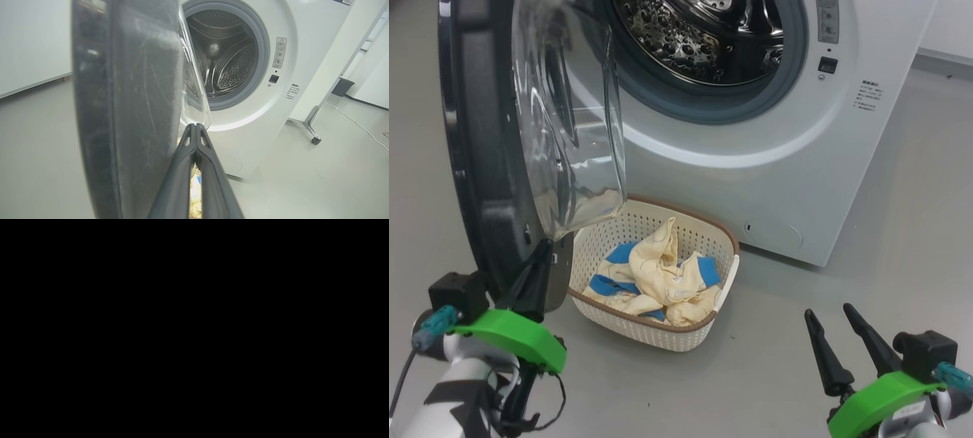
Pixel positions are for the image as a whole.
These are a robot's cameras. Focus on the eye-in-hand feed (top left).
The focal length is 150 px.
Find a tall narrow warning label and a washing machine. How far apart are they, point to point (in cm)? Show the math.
Tall narrow warning label: pixel (281, 52), depth: about 41.1 cm
Washing machine: pixel (252, 131), depth: about 52.9 cm
Difference across the image: about 24.0 cm
Depth difference = 52.9 - 41.1 = 11.8 cm
Straight-line distance = sqrt(difference across the image^2 + depth difference^2) = sqrt(24.0^2 + 11.8^2) = 26.7 cm
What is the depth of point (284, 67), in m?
0.427
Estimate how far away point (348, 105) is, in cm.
223.5
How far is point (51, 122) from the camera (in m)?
0.740
